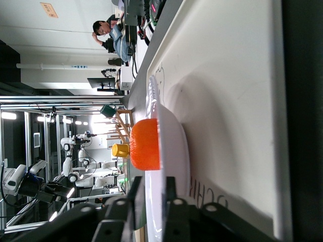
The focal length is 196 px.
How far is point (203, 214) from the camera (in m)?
0.108
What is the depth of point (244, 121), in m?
0.122
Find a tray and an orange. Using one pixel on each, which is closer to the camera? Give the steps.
Tray: pixel (227, 75), depth ~ 13.8 cm
Orange: pixel (145, 145), depth ~ 21.7 cm
Comparison: 13.8 < 21.7
Answer: tray
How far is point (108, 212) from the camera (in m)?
0.109
